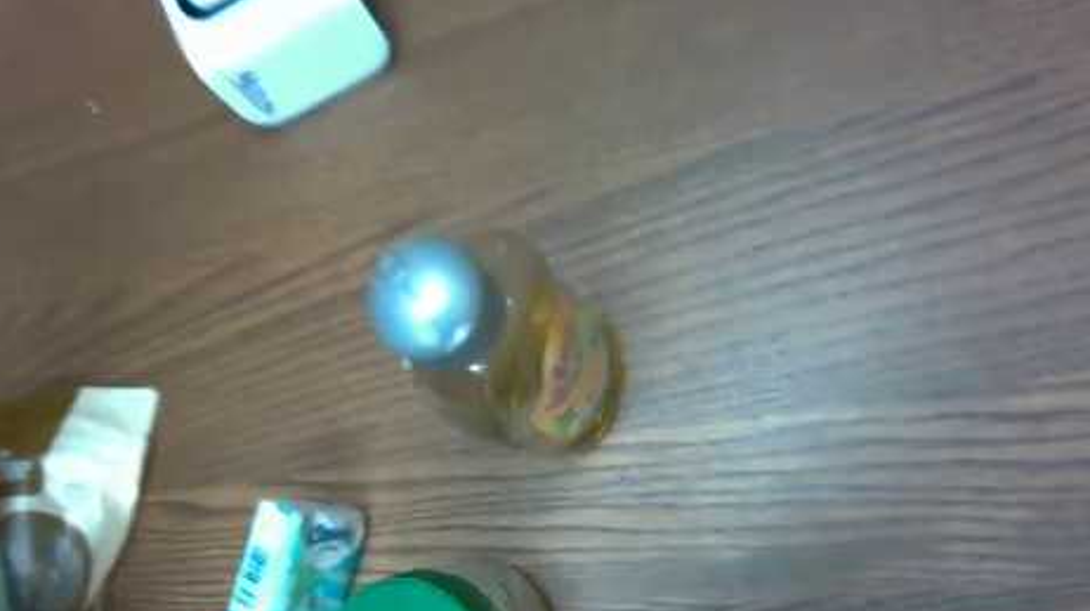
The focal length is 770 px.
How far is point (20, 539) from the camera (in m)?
0.379
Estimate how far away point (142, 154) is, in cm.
44.6
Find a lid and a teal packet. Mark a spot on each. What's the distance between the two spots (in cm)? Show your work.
Lid: pixel (428, 277), depth ~ 18.4 cm
Teal packet: pixel (303, 555), depth ~ 31.9 cm
Difference in the image plane ~ 11.6 cm
Depth difference = 31.9 - 18.4 = 13.5 cm
Straight-line distance = sqrt(difference in the image plane**2 + depth difference**2) = sqrt(11.6**2 + 13.5**2) = 17.8 cm
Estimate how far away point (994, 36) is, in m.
0.302
